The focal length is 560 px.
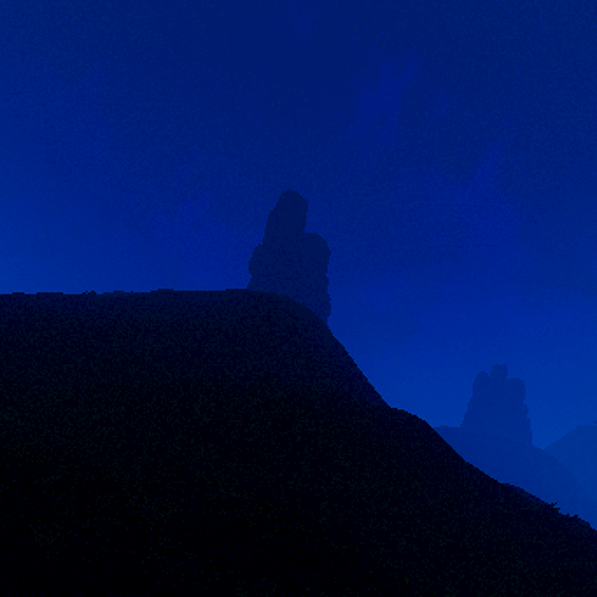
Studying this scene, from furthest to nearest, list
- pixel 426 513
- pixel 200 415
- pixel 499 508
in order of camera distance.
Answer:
pixel 499 508 > pixel 426 513 > pixel 200 415

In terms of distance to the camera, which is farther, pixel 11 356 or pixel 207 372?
pixel 207 372

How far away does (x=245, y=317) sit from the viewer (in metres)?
42.0

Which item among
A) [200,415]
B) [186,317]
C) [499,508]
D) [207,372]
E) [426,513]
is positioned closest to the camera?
[200,415]

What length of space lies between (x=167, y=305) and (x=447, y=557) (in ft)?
93.1

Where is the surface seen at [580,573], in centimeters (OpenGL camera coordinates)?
(1172, -1153, -2376)

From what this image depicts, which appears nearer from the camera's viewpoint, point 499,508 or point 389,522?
point 389,522

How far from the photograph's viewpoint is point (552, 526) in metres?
26.5

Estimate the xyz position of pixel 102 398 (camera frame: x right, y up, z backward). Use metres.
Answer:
(-8.91, -4.50, -24.29)

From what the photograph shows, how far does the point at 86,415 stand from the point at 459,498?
57.6 feet

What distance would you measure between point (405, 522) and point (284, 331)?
21420mm

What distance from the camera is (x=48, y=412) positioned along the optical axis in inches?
896

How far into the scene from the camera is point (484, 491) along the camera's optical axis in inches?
1092

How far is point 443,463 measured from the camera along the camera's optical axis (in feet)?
91.3

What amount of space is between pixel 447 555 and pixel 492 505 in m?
4.80

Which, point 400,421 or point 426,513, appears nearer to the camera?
point 426,513

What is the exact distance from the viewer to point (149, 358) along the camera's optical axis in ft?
102

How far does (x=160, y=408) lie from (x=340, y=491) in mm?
8352

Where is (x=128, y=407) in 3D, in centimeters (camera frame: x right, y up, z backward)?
(-744, -474, -2351)

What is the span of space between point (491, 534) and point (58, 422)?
63.4ft

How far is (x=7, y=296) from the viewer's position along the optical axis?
38355 millimetres

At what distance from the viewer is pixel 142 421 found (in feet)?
72.3

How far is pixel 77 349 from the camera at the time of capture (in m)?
30.4
